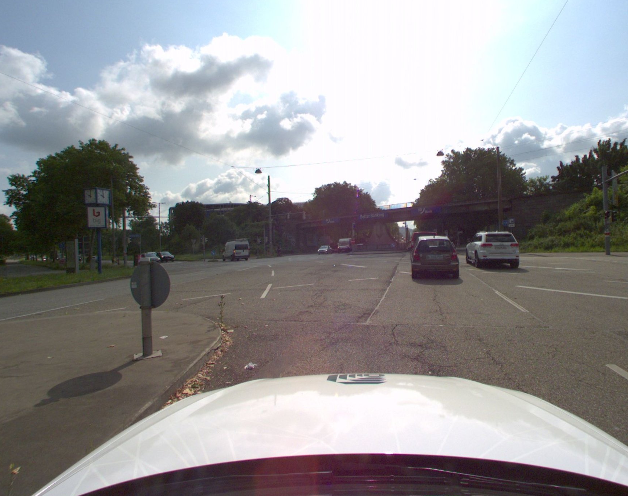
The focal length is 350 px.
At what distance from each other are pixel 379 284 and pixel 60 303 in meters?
10.9

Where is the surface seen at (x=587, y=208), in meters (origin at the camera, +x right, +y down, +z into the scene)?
(27.33, -3.86, 32.20)

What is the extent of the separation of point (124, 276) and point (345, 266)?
13.1 m

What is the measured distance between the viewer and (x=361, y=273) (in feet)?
53.7

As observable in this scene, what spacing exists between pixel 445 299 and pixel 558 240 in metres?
29.1

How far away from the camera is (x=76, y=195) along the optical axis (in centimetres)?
4599

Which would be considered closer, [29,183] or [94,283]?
[94,283]

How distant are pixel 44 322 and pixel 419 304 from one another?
8314 mm

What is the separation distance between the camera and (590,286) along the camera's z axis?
1008 cm

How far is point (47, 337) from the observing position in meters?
6.60

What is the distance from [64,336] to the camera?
6564 millimetres

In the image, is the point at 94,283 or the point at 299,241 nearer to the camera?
the point at 94,283

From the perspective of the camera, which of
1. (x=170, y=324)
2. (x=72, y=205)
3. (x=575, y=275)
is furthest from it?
(x=72, y=205)

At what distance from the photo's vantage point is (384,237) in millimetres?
58709

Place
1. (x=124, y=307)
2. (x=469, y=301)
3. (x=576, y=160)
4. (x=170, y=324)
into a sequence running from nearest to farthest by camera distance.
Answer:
1. (x=170, y=324)
2. (x=469, y=301)
3. (x=124, y=307)
4. (x=576, y=160)

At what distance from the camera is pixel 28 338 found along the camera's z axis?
21.8 ft

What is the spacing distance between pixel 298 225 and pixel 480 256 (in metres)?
61.3

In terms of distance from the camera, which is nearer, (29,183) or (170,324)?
(170,324)

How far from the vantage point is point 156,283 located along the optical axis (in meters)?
17.5

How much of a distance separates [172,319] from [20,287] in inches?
559

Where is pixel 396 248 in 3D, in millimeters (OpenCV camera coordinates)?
(11819, 10, 48514)

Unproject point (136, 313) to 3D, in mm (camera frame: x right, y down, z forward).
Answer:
(-3940, 1458, 8515)

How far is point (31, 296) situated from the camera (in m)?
15.7
